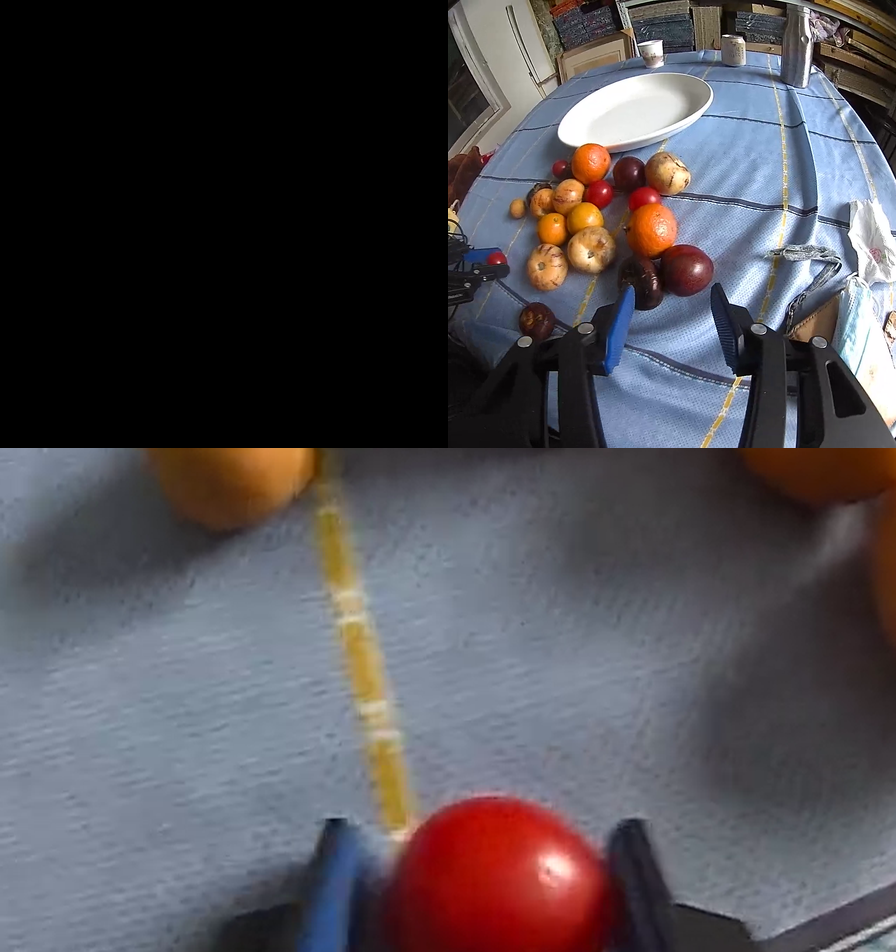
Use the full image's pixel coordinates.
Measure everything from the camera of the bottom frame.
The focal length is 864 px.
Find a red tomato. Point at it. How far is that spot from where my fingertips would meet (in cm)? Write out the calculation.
Where the fingertips would meet: at (479, 860), depth: about 13.1 cm
Red tomato: at (498, 905), depth: about 10.2 cm
Forward = object depth - fingertip depth = 10.2 - 13.1 = -2.9 cm
Right of the fingertips: about 0.2 cm
Down from the fingertips: about -0.2 cm
Straight-line distance = sqrt(forward^2 + right^2 + down^2) = sqrt((-2.9)^2 + 0.2^2 + (-0.2)^2) = 2.9 cm
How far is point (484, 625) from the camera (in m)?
0.143
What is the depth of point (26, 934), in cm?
11.7
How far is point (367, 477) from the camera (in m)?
0.151
